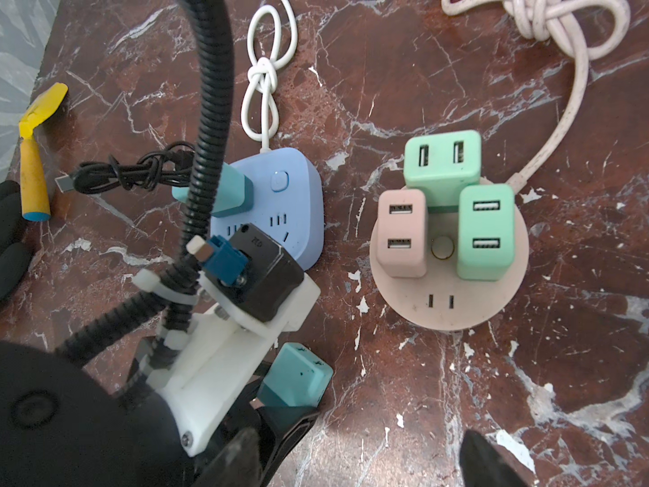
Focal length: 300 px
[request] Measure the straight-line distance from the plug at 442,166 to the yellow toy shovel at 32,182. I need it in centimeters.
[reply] About 51.6 cm
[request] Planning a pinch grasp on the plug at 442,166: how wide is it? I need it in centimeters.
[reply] About 4.0 cm
